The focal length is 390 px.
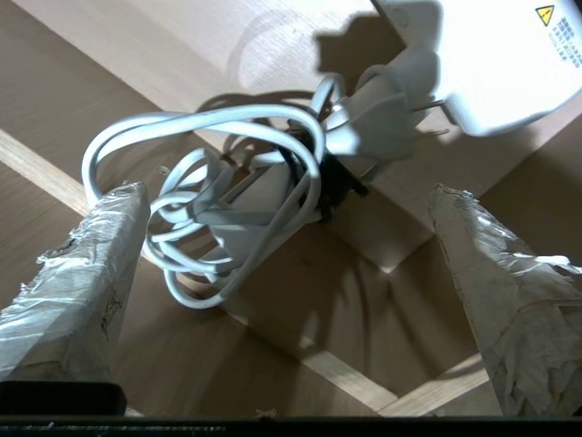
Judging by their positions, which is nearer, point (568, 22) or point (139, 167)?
point (568, 22)

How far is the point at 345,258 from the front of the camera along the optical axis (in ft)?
0.96

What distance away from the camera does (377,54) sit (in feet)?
0.83

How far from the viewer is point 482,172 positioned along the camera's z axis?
0.26 m

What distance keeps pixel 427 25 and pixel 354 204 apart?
0.14m

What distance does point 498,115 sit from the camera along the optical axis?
178 mm

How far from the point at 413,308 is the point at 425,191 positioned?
8.2cm

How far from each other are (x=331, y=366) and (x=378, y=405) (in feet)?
0.12

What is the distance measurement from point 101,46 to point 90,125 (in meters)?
0.09

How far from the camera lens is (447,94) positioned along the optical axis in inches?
7.10

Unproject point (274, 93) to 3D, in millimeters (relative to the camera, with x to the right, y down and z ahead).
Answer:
(-12, -89, 275)

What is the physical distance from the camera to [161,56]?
0.898 feet

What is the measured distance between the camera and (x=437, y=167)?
0.872ft

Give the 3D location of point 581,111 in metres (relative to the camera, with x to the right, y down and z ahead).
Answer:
(0.167, -0.061, 0.233)

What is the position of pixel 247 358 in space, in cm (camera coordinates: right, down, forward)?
(-2.2, 7.2, 19.8)

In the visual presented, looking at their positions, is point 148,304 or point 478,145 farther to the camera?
point 478,145

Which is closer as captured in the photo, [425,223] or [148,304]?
[148,304]

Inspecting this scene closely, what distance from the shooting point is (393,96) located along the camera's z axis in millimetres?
177

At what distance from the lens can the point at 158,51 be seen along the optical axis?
272mm

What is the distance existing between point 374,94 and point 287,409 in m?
0.16

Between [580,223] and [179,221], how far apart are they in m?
0.18
